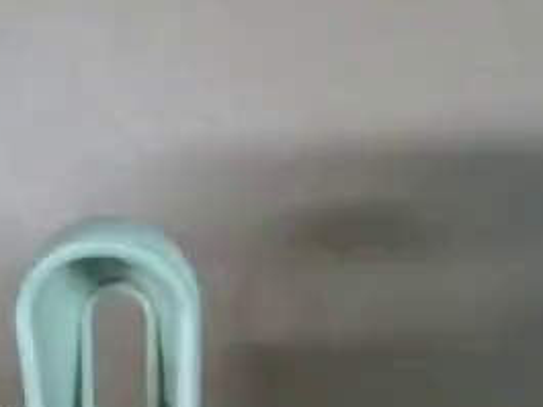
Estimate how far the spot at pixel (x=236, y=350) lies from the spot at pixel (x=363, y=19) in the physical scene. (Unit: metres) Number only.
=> 0.103
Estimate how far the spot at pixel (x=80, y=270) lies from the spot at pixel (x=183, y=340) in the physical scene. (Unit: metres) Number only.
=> 0.022
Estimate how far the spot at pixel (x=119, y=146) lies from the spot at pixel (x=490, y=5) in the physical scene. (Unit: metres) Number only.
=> 0.114
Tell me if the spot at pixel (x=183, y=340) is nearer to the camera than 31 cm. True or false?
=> True
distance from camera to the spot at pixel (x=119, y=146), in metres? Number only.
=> 0.232
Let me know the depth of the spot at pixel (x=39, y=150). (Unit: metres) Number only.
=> 0.230
